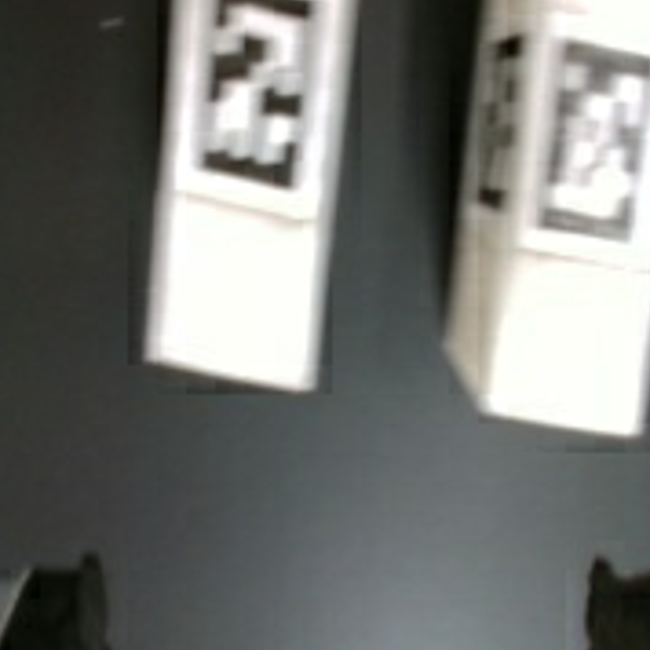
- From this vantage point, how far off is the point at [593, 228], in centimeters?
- 12.3 cm
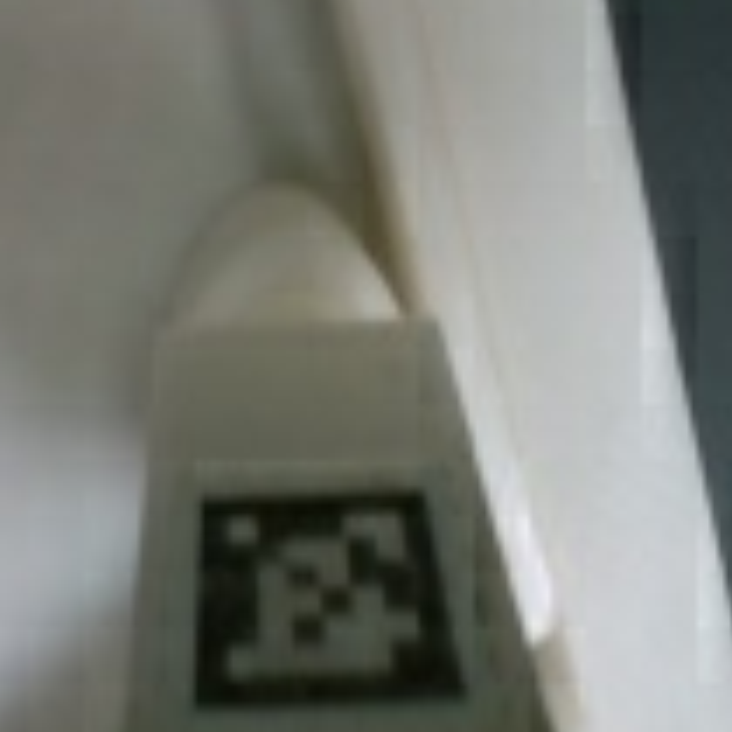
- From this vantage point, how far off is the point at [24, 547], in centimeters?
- 15.0 cm
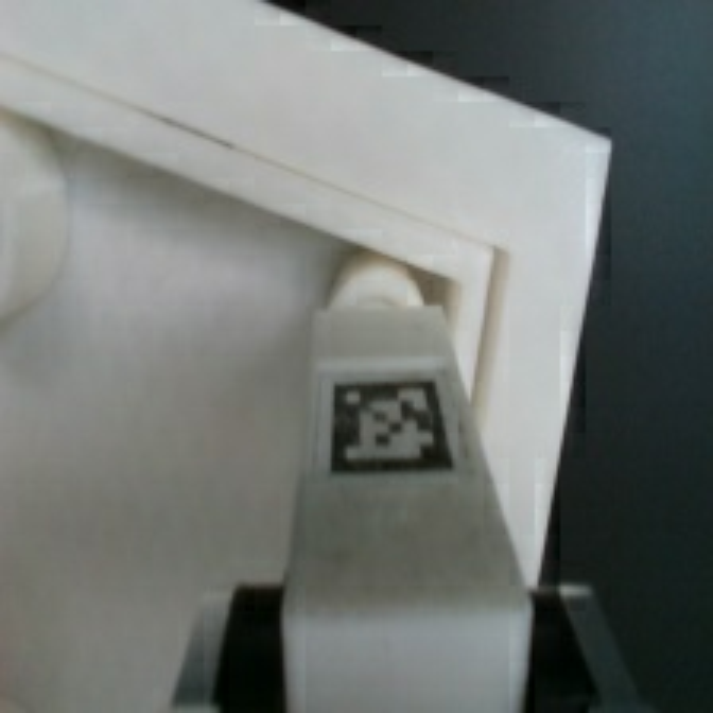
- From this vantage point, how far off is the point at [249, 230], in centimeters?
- 15.4 cm
